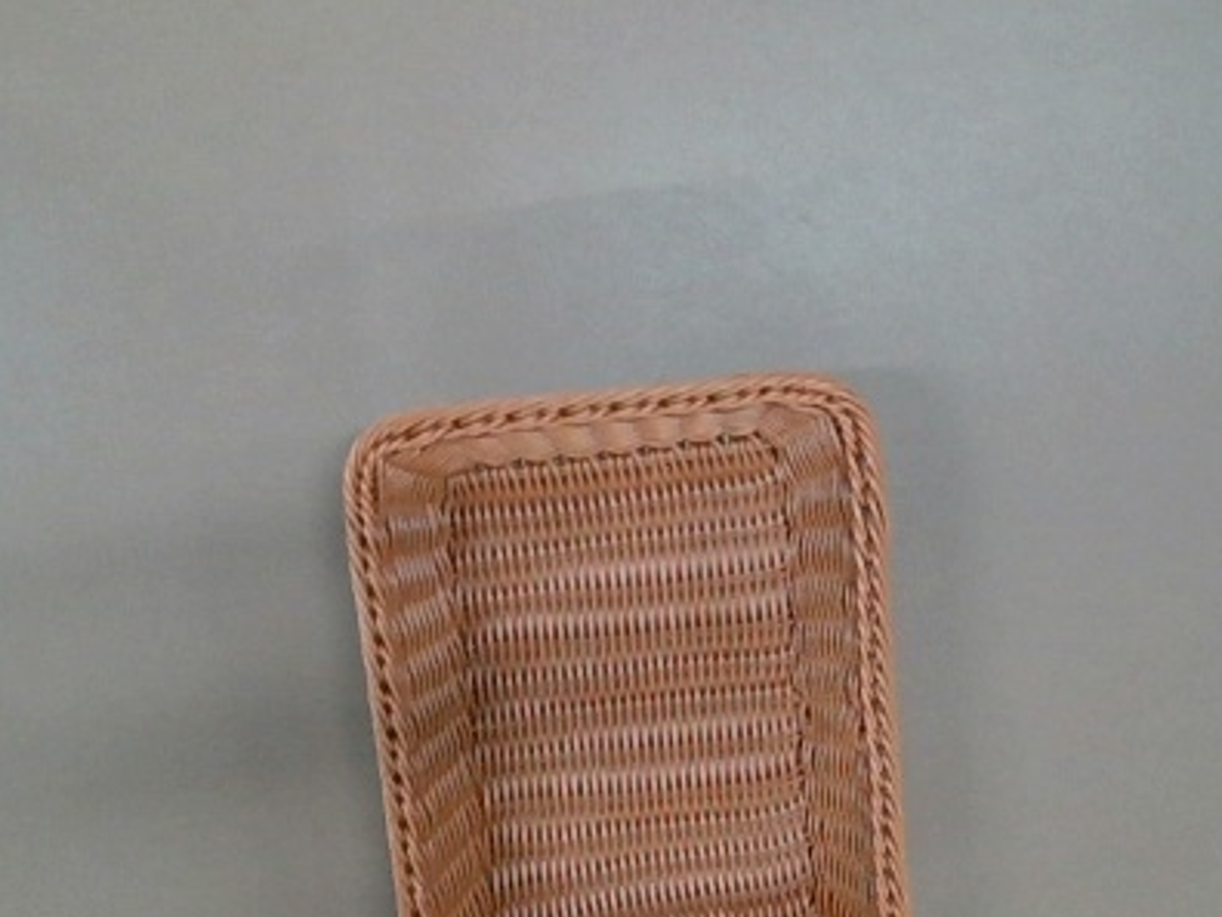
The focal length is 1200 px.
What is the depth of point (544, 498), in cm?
58.9
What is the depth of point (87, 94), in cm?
56.2
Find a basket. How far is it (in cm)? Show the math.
Location: (621, 591)
Edge pixels: (379, 760), (889, 711)
Apparent span = sqrt((889 - 379)**2 + (760 - 711)**2) = 512 px
Actual span ~ 23.8 cm
Distance from the camera = focal length * actual span / apparent span = 1200 * 23.8 / 512 = 55.8 cm
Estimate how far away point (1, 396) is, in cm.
58.5
